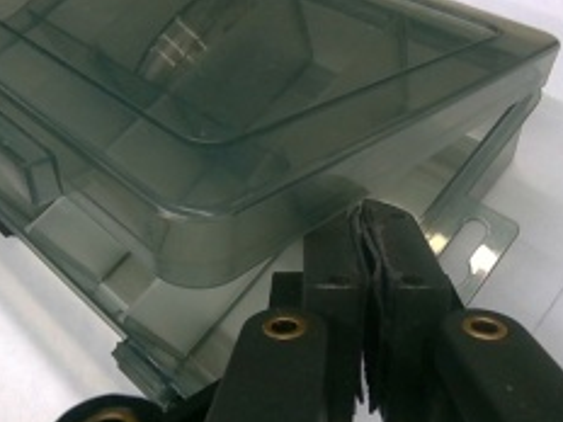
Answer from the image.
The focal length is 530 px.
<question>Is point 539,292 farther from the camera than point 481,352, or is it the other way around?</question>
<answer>point 539,292</answer>
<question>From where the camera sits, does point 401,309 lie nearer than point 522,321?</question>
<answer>yes</answer>
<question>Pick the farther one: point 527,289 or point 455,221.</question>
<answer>point 527,289</answer>
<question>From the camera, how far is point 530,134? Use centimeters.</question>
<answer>about 18.4 centimetres</answer>
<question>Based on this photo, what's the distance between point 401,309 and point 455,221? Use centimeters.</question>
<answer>about 6.6 centimetres</answer>
